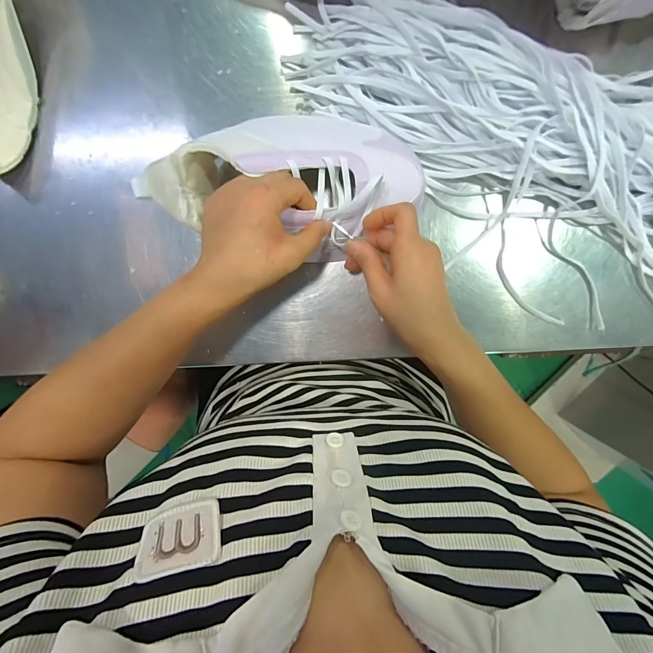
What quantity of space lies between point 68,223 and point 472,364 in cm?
43.8

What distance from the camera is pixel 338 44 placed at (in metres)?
0.34

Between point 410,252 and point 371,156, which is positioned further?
point 371,156

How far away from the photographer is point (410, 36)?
0.31 meters

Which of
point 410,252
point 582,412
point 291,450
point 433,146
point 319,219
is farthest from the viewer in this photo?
point 582,412

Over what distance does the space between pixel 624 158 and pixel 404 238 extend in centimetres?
22.8

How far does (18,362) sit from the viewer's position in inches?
16.23

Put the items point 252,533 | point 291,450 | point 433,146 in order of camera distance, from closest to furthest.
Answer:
point 252,533
point 291,450
point 433,146

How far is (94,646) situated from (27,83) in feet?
1.60

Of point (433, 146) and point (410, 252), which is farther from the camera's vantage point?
point (433, 146)

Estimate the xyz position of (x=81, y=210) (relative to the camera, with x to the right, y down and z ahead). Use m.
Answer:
(-0.266, -0.126, 0.378)

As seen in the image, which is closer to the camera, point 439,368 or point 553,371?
point 439,368

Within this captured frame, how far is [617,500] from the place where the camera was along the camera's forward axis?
1.29 meters

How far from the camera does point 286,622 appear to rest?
15.0cm

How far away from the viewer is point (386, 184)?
320 mm

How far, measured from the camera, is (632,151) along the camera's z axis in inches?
12.07

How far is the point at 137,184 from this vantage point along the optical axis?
28.0 cm

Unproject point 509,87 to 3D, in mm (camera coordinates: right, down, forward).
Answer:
(174, -227, 323)

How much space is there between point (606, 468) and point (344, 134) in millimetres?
1326

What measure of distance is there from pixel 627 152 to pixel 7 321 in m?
0.66

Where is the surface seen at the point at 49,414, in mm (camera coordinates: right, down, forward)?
(-201, 63, 256)

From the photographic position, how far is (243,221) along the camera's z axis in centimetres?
26.6

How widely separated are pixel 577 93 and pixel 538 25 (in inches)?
4.70
